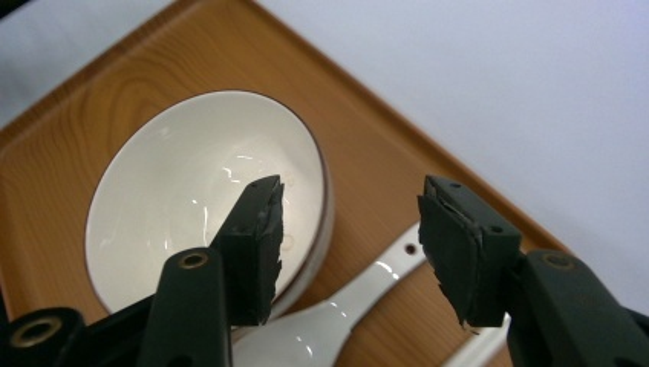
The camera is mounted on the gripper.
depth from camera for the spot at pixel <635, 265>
15.9cm
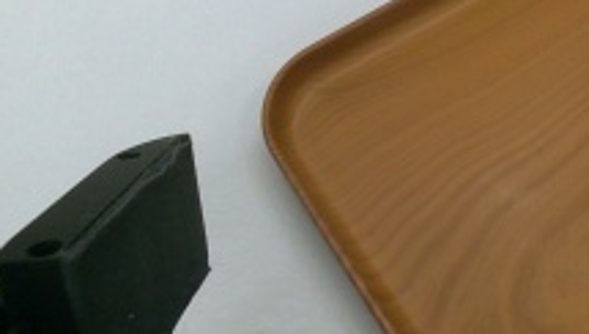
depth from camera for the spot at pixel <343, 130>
22.1cm
